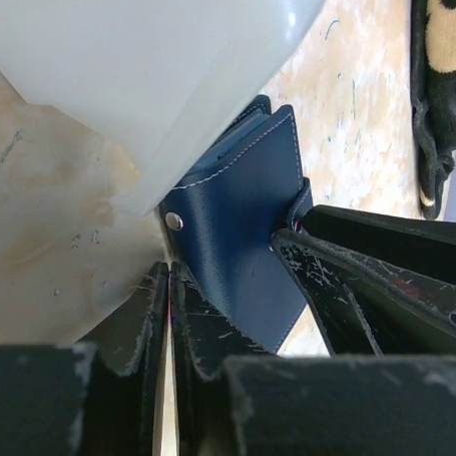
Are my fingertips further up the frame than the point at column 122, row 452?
yes
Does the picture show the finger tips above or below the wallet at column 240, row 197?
below
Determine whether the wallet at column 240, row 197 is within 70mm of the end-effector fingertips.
yes
